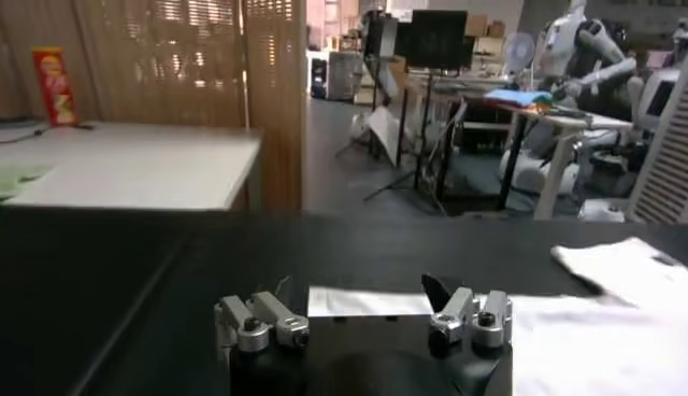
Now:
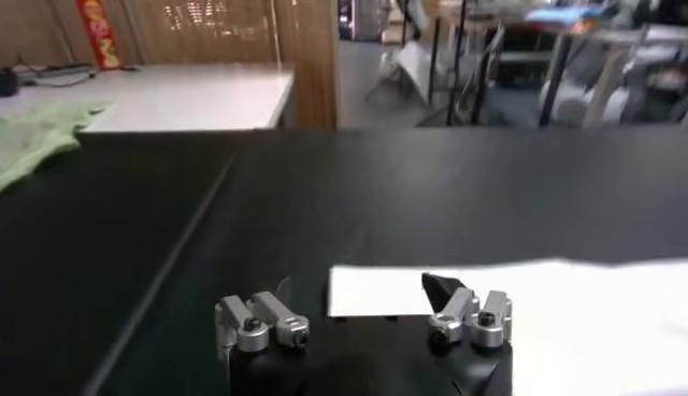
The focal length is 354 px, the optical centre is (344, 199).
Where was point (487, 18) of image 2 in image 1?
[451, 93]
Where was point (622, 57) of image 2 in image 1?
[572, 139]
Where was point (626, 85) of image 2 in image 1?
[576, 161]
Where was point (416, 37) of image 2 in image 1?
[386, 103]
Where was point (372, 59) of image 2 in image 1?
[344, 119]
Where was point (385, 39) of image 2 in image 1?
[357, 101]
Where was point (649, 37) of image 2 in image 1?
[595, 123]
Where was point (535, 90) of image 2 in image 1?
[496, 158]
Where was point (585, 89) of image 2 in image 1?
[541, 162]
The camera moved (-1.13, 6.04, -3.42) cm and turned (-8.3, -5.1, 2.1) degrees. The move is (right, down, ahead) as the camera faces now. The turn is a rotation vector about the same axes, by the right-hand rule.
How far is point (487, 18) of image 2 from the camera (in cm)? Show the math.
Same point in image 1: (451, 93)
Lens distortion: small
With the camera's turn undone = (451, 93) rotated by (8.3, 5.1, -2.1) degrees = (489, 25)
Shift in y = 25 - 18 = 7 px, too small to triangulate
Estimated depth ≈ 217.2 cm
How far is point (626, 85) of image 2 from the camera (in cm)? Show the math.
Same point in image 1: (576, 161)
Lens distortion: small
With the camera's turn undone = (576, 161) rotated by (8.3, 5.1, -2.1) degrees = (629, 93)
Shift in y = 93 - 85 = 8 px, too small to triangulate
Estimated depth ≈ 270.7 cm
